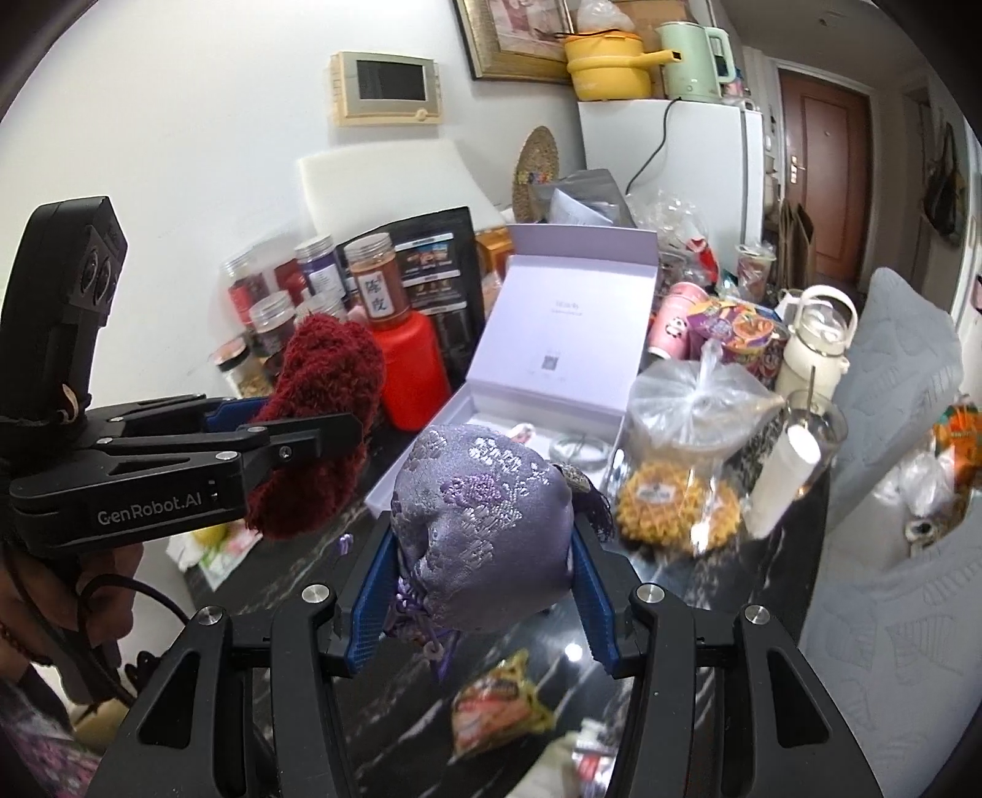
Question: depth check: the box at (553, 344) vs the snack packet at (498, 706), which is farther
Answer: the box

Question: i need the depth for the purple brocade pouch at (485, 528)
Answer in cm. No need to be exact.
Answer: 9 centimetres

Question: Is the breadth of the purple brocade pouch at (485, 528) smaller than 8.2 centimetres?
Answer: yep

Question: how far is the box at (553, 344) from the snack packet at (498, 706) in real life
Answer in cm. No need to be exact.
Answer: 41 centimetres

